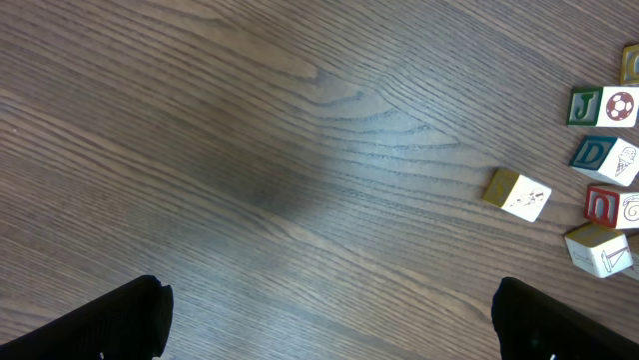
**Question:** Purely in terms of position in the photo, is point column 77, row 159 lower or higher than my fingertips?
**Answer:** Higher.

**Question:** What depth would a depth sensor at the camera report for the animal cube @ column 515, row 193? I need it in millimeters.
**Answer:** 250 mm.

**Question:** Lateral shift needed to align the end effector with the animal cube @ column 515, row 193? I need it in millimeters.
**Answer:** Right: 152 mm.

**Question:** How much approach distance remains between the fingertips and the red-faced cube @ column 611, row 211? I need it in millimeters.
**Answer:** 156 mm.

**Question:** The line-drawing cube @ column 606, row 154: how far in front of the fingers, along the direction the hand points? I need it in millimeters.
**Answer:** 164 mm.

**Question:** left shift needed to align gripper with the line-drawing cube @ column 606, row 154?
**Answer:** No.

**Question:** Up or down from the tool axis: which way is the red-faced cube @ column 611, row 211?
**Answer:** Down.

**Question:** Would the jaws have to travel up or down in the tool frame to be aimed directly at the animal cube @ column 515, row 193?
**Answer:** Down.

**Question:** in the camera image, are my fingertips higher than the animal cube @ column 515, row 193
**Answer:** No.

